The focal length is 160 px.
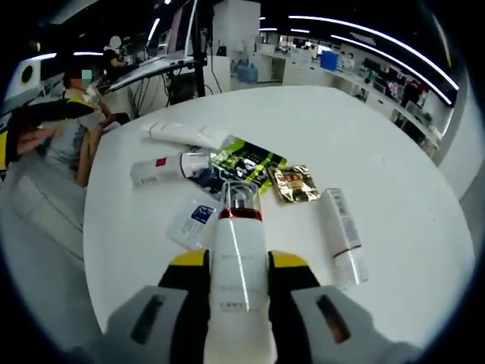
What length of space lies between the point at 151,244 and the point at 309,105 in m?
0.53

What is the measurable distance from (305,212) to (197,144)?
19.3 cm

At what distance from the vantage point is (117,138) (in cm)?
30.2

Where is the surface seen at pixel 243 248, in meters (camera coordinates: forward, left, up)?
(0.093, -0.002, -0.042)

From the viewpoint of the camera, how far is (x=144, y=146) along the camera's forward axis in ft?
0.89

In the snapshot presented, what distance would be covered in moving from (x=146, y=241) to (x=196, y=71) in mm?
637

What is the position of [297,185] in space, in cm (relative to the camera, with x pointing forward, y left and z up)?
(20.8, -7.6, -0.6)

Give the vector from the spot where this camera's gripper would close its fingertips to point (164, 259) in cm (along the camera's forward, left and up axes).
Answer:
(1.3, 9.2, -2.8)

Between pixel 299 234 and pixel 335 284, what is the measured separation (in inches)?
2.98

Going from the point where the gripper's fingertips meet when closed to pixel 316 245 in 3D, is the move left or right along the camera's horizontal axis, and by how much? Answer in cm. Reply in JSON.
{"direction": "right", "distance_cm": 7.5}

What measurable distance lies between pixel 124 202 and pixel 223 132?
0.653 ft

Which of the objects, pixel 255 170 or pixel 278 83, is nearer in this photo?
pixel 255 170

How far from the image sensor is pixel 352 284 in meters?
0.10

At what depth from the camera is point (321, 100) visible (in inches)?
19.21

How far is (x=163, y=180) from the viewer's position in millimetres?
204

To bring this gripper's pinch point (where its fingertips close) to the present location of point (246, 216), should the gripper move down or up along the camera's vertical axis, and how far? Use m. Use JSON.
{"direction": "up", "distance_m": 0.031}

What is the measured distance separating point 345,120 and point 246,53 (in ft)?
12.40

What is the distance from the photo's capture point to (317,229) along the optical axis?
6.61 inches

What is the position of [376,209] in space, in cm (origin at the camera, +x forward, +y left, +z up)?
(18.3, -21.6, -4.4)

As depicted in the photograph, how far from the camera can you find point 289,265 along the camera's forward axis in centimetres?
8.1

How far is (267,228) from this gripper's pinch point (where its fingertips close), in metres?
0.05

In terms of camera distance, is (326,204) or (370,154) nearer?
(326,204)

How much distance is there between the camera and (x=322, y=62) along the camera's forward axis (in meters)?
1.77

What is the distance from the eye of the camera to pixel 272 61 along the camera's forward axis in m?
2.76

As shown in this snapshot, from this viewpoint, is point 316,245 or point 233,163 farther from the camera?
point 233,163

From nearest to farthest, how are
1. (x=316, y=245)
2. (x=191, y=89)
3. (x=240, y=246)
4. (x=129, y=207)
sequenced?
(x=240, y=246) → (x=316, y=245) → (x=129, y=207) → (x=191, y=89)

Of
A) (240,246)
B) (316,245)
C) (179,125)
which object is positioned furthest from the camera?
(179,125)
